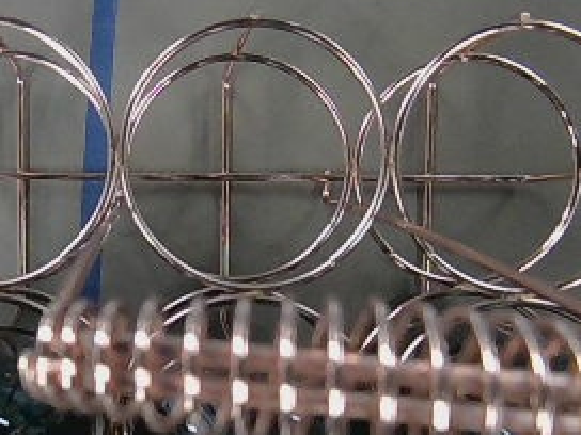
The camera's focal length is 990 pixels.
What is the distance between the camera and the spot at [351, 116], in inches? About 17.2in.
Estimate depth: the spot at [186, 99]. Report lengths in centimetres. Close to 42.8cm.
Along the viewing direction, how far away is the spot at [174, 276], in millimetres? About 426mm.
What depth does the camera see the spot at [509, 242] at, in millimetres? 446mm from the camera.
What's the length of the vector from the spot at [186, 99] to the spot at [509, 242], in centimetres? Best guess: 15.3cm.
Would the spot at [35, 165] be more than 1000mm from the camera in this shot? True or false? false
